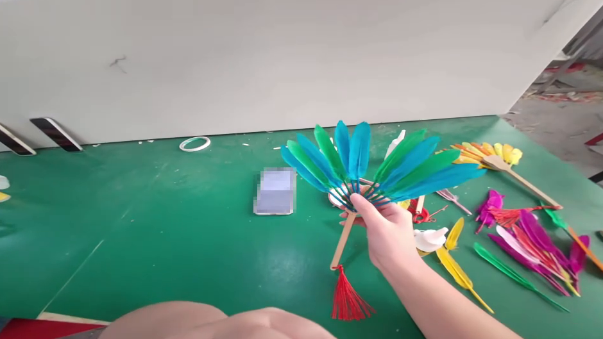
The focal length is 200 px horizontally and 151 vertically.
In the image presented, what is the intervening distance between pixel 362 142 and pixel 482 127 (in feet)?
1.63

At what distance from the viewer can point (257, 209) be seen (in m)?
0.38

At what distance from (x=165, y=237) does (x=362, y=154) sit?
1.299ft

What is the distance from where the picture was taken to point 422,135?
204 mm

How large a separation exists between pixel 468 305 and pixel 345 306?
131 millimetres

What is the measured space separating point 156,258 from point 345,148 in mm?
387

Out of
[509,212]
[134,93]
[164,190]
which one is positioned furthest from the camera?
[134,93]

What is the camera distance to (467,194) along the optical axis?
1.220 feet

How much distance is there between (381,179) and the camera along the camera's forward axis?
229mm

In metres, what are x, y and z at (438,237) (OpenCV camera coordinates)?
(0.160, 0.107, 0.236)

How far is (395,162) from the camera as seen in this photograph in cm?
22.1

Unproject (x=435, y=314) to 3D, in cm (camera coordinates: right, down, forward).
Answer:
(12.4, 18.0, 17.6)

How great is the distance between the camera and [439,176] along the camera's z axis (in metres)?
0.21

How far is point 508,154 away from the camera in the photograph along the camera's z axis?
1.443ft

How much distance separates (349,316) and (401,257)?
0.14 meters

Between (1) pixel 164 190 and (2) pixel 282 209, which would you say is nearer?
(2) pixel 282 209

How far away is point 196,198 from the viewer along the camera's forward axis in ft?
1.37

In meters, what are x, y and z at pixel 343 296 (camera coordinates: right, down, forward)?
(0.055, 0.222, 0.246)

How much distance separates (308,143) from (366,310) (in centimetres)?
28.1

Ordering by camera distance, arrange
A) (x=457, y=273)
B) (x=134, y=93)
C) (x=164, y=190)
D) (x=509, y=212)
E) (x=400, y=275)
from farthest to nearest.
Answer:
1. (x=134, y=93)
2. (x=164, y=190)
3. (x=509, y=212)
4. (x=457, y=273)
5. (x=400, y=275)

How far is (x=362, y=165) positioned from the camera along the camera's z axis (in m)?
0.23

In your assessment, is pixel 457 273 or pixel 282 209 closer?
pixel 457 273
